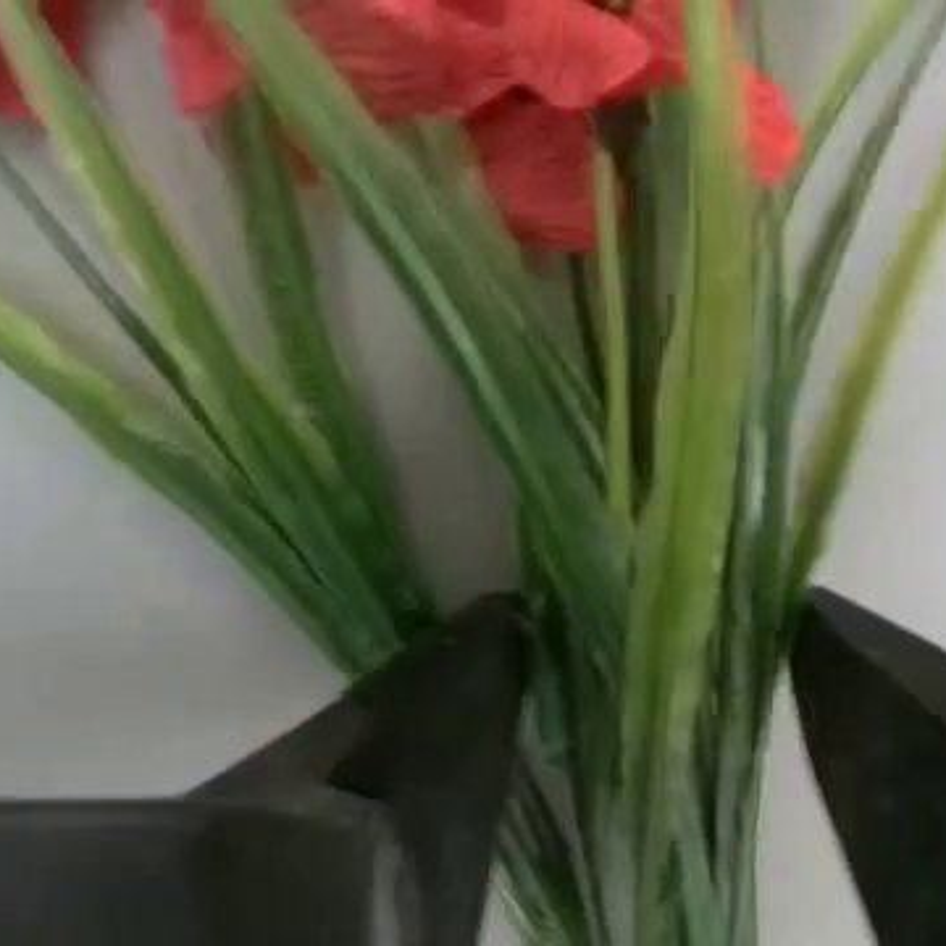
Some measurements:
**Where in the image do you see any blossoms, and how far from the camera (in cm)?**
(513, 109), 9 cm

